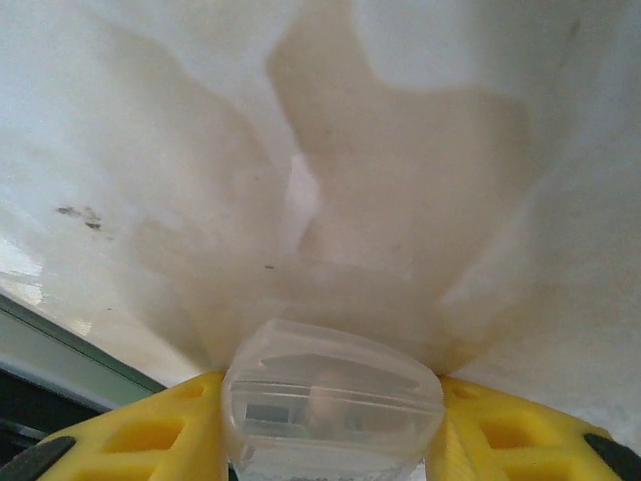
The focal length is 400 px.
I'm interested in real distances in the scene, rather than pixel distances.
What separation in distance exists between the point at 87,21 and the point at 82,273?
0.042m

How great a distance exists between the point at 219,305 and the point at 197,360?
0.086 feet

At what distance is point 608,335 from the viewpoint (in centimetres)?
6.6

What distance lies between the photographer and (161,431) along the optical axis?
70mm

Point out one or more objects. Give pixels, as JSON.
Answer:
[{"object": "clear plastic case", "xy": [331, 401]}]

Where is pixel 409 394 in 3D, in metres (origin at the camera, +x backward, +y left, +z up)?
(-0.070, -0.016, -0.026)

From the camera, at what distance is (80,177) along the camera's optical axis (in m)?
0.046

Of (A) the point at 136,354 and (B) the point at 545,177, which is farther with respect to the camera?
(A) the point at 136,354

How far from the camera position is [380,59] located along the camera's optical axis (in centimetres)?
3.3

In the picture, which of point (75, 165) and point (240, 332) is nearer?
point (75, 165)

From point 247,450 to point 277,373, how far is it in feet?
0.055

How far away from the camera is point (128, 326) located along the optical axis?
7.5cm

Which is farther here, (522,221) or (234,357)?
(234,357)

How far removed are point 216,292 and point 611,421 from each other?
0.103 m

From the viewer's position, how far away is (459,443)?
6.6 centimetres

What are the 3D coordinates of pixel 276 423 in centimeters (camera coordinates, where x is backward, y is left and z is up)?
(-7.0, 0.8, -3.2)

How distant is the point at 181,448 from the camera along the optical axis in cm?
6.2

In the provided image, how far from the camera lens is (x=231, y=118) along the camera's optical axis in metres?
0.039
